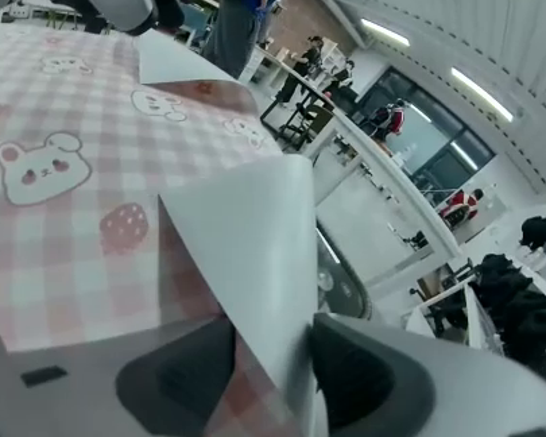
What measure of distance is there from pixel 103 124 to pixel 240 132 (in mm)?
213

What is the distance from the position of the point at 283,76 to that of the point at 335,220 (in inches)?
151.45

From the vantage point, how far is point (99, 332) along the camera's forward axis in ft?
0.267

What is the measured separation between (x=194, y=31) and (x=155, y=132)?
8.220ft

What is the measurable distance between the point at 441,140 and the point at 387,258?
3456 millimetres

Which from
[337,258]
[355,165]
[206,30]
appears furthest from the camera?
[206,30]

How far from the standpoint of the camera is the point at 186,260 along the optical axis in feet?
0.468

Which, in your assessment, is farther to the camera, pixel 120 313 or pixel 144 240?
pixel 144 240

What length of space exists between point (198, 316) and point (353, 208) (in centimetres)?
263.2

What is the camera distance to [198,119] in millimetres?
285

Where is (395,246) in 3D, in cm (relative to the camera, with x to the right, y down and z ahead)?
(177.1, 40.5, 266.3)

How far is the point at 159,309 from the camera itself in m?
0.110

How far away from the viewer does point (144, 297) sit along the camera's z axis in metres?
0.109

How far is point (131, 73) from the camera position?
0.845 ft

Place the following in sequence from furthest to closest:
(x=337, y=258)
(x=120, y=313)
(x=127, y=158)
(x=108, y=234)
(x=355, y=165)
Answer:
(x=355, y=165), (x=337, y=258), (x=127, y=158), (x=108, y=234), (x=120, y=313)

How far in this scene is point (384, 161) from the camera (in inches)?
28.70

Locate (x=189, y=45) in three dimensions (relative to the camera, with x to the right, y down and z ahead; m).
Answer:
(-0.958, -1.969, 1.790)

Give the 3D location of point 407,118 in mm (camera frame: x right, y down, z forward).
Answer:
(3162, -2353, 3945)

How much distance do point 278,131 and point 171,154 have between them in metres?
2.648

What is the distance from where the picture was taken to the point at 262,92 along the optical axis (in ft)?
12.602

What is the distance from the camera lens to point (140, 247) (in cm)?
12.7

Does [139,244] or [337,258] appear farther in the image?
[337,258]

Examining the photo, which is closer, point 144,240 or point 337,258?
point 144,240
